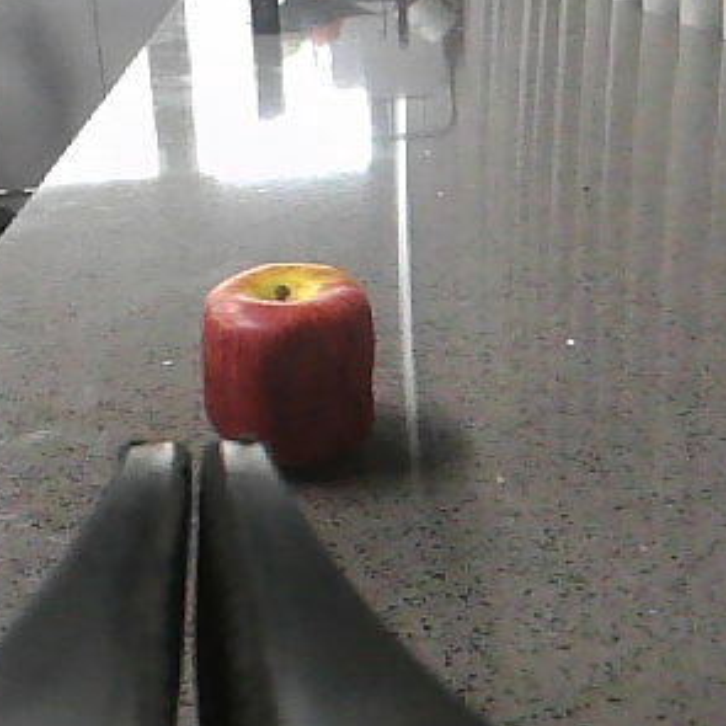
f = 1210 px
(1) I'm about to grab the apple. How wide is it, in mm?
Solution: Around 58 millimeters across.
(2) Could you estimate how far the apple is from the camera, in mm?
Solution: 405 millimeters, roughly.
